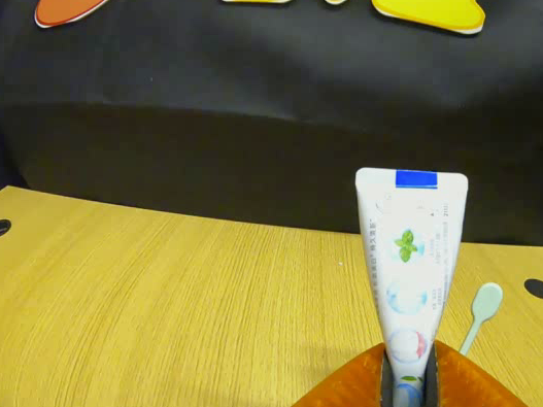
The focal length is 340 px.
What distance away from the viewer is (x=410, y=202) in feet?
0.313

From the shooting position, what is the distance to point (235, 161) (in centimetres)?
47.2

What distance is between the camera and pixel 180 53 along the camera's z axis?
412 millimetres

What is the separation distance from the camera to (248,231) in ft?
1.650

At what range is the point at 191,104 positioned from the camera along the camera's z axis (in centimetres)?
44.0

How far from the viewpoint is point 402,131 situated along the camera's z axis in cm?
41.3

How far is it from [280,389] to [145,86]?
0.450 meters

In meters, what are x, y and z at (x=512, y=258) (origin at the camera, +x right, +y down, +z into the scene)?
(0.391, 0.108, 0.432)

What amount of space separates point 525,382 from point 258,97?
495mm

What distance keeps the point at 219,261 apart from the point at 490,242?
449 millimetres

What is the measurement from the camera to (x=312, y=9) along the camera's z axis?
1.198 feet

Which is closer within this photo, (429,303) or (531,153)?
(429,303)

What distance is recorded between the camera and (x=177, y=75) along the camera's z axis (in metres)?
0.424

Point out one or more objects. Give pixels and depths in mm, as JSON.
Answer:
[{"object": "wooden counter", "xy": [190, 321], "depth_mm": 319}, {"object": "upright toothpaste tube", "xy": [410, 248], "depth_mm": 97}]

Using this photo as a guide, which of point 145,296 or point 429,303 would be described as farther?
point 145,296

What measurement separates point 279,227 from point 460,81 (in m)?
0.361

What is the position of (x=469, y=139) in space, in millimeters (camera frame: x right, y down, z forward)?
(274, -109, 400)
